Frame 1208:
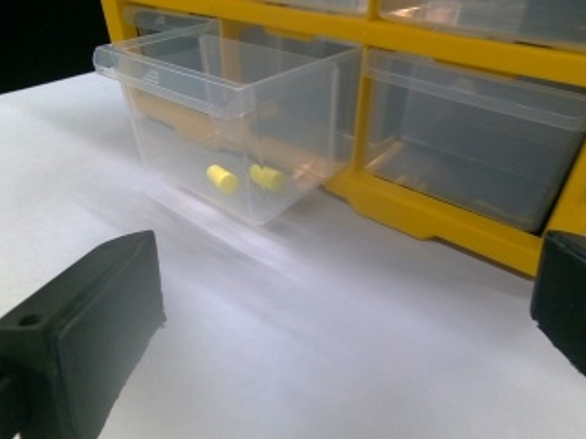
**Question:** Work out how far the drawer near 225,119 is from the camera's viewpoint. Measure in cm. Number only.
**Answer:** 18.7

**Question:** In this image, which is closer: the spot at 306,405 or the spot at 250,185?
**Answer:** spot at 306,405

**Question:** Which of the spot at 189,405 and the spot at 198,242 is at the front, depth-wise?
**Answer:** spot at 189,405

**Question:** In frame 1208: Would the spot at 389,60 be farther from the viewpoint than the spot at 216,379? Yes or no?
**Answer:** yes

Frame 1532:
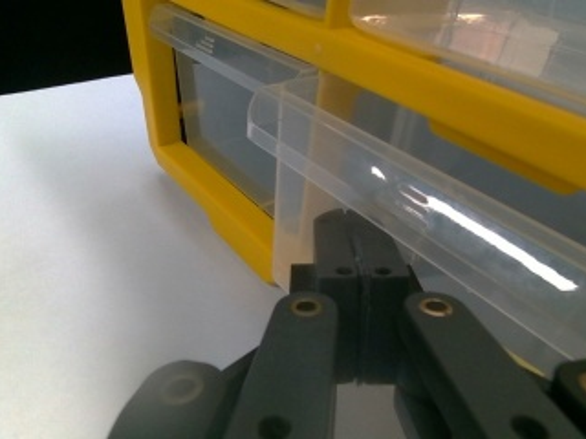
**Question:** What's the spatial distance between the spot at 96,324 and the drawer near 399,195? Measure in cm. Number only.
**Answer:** 14.8

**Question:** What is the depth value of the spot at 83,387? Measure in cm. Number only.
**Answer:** 15.0

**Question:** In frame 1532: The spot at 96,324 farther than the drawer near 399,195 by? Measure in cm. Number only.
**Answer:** 9.3

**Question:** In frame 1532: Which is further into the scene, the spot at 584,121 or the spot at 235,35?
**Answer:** spot at 235,35

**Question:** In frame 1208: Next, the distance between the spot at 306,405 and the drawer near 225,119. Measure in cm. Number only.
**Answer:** 13.1

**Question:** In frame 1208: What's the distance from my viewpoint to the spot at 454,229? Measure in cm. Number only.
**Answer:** 22.7

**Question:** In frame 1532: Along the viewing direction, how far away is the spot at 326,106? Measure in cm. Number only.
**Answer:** 11.1

